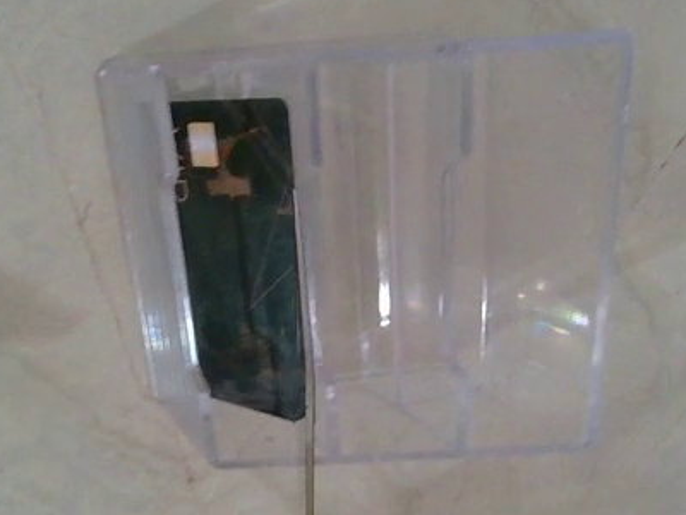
How much distance separates the camera from pixel [282, 268] (cm)? A rough figure will do. Reply in plain English.
Pixel [282, 268] sits 17 cm from the camera.
Could you estimate how far pixel [228, 95] is from the camera (cm)? A rough figure will do. Reply in plain English.
From the lens, pixel [228, 95] is about 19 cm away.
what depth is pixel [268, 440] at
(Unit: cm) A rough figure will do. Reply in plain English.
The photo places pixel [268, 440] at a depth of 23 cm.
Looking at this photo, what's the depth of pixel [96, 95] (cm)? A rough figure will do. Reply in plain English.
Measured from the camera, pixel [96, 95] is 19 cm away.
Depth to pixel [594, 26], please. (Unit: cm) A rough figure will do. Reply in plain English.
The depth of pixel [594, 26] is 21 cm.
